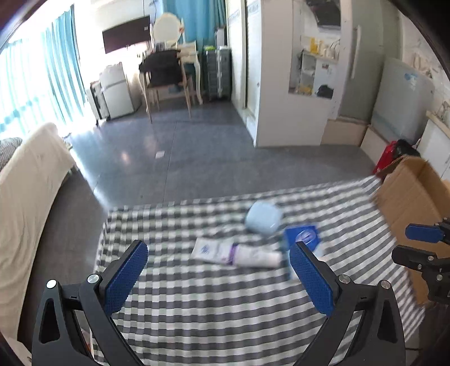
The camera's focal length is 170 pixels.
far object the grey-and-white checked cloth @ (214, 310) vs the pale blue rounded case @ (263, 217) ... pale blue rounded case
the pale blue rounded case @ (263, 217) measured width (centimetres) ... 5
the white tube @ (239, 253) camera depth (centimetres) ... 21
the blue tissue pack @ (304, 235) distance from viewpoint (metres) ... 0.21
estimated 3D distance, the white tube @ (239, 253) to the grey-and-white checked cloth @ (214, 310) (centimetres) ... 8
